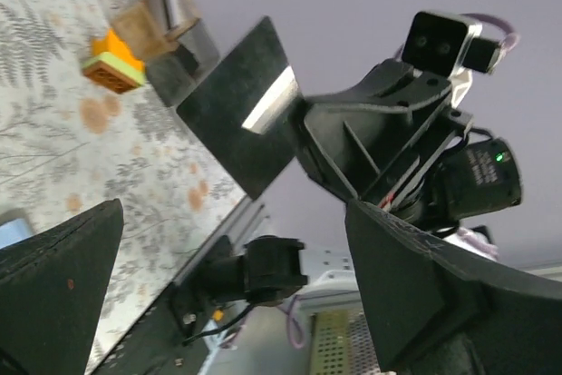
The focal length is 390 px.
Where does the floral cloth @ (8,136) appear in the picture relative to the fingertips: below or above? above
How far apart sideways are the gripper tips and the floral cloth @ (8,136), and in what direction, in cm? 21.8 to the left
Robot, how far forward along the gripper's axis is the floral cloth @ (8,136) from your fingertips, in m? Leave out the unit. 0.171
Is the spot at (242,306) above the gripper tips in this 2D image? no
